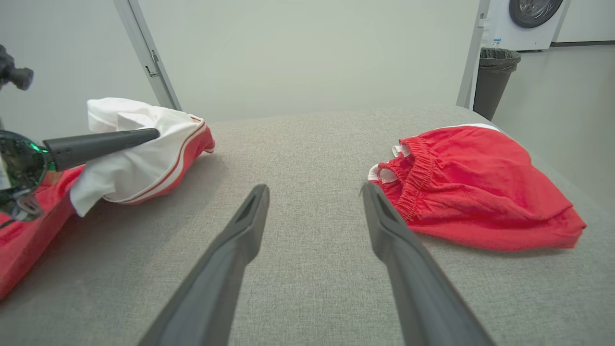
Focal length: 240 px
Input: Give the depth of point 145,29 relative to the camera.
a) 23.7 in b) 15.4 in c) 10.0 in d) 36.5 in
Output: a
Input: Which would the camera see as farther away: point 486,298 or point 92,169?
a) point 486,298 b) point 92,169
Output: b
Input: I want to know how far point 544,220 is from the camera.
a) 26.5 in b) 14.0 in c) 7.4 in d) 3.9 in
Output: c
